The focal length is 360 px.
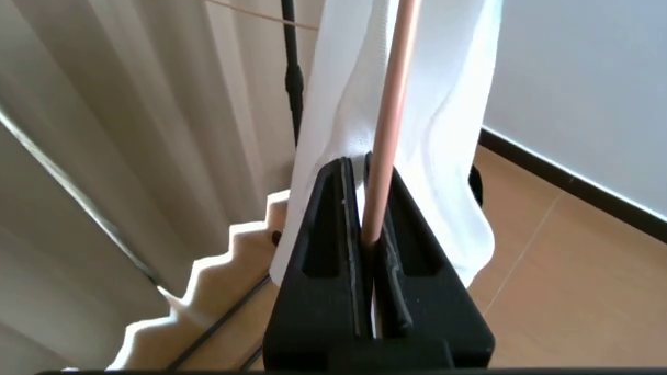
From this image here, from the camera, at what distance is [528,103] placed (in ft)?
4.651

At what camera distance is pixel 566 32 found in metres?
1.172

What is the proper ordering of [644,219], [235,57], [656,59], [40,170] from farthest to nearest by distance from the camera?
[644,219] → [656,59] → [235,57] → [40,170]

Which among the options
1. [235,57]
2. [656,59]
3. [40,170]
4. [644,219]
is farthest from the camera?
[644,219]

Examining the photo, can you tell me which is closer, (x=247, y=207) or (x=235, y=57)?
(x=235, y=57)

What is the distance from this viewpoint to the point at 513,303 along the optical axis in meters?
1.182

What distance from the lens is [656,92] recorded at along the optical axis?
1.101 metres

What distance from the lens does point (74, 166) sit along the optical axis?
2.205 ft

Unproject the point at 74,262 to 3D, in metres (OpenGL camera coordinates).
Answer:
(-0.597, -0.173, -0.806)

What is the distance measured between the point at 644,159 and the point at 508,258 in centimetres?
57.4

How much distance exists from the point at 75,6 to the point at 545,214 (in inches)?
61.67

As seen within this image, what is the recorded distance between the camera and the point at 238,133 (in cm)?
97.7

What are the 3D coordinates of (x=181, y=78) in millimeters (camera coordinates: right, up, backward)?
(-324, 233, -751)

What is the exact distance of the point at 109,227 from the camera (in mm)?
811

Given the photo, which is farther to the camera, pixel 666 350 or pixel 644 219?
pixel 644 219

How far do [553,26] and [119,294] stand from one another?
5.209 ft

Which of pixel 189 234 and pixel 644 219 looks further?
pixel 644 219

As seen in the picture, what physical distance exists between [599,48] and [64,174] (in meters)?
1.499

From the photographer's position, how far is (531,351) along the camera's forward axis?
3.551ft

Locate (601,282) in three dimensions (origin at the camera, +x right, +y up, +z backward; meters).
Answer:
(0.921, -0.326, -1.224)

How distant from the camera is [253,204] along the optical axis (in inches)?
48.97

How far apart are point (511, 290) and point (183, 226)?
1086mm

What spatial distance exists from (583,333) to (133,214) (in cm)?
134.9
